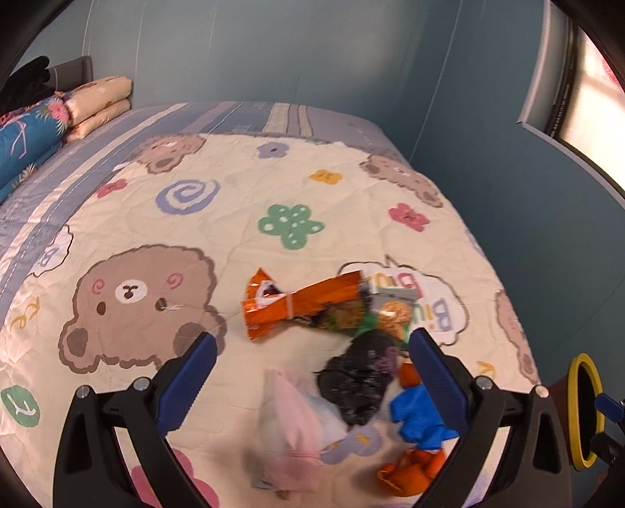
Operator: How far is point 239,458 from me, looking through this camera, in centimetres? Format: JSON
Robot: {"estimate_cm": 15}
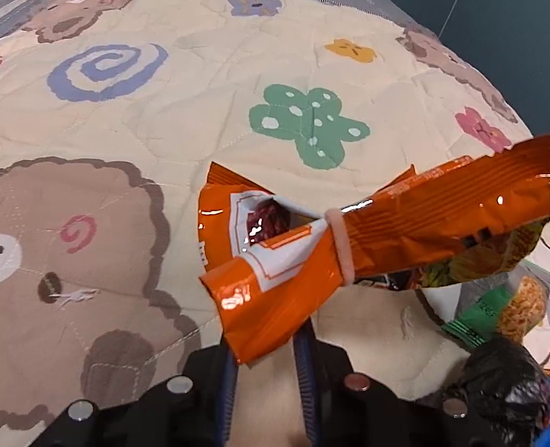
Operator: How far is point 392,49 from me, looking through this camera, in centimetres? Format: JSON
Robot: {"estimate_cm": 37}
